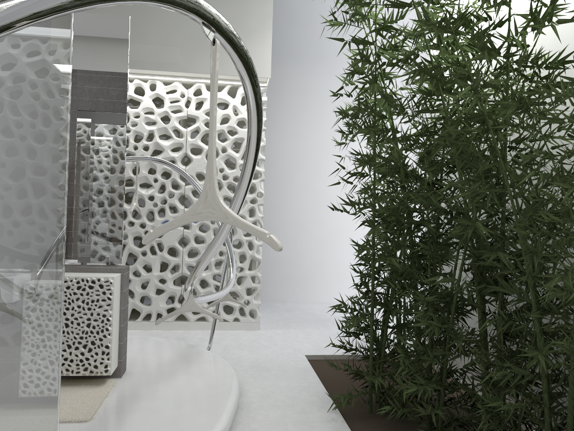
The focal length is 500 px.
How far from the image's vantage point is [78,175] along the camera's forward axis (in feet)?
12.9

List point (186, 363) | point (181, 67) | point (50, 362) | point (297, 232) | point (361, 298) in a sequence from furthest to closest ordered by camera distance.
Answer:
point (297, 232) > point (181, 67) > point (186, 363) > point (361, 298) > point (50, 362)

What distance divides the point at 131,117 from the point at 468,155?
15.3 feet

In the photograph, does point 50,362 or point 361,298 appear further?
point 361,298

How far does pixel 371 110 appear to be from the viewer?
341cm

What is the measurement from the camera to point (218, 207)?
1318 millimetres

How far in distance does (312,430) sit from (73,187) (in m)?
2.56

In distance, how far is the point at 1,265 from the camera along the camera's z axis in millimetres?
1671

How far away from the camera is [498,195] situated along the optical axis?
3.03 metres

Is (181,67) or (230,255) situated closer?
(230,255)

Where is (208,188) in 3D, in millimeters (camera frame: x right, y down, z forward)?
(-209, -73, 1331)

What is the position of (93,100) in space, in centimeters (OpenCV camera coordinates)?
(-153, -91, 394)

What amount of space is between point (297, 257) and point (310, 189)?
1210 millimetres

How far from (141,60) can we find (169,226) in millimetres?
4976

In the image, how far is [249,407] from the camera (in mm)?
3705

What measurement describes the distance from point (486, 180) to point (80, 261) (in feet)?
9.90

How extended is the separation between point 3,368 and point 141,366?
8.43ft

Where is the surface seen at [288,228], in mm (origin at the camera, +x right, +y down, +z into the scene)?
(25, 230, 8692)

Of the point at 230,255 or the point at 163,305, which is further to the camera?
the point at 163,305

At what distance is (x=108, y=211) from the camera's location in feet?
13.0

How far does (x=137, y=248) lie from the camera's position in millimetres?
6162

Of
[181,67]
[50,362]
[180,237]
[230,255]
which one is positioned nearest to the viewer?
[50,362]

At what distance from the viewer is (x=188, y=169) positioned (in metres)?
6.24
